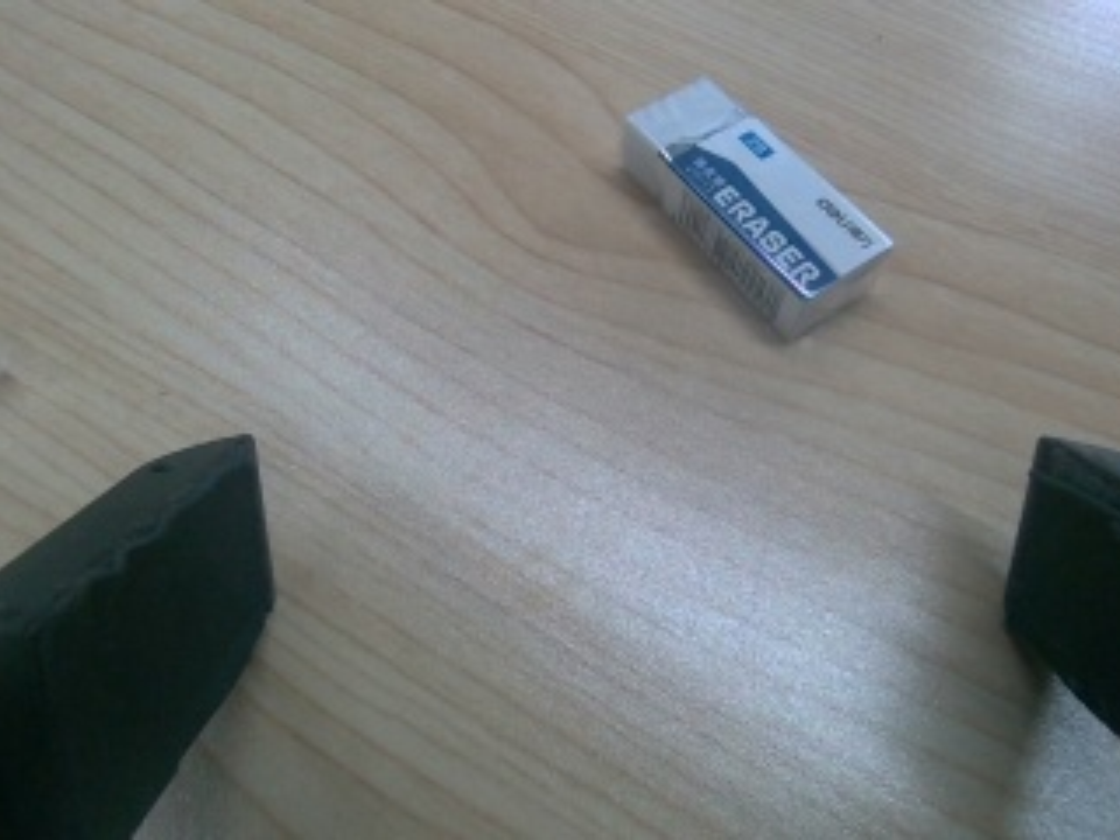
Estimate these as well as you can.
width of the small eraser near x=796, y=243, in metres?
Close to 0.019 m.
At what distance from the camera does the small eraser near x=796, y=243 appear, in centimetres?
The depth is 10.9 cm.
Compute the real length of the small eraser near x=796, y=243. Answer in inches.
1.8 in or so.
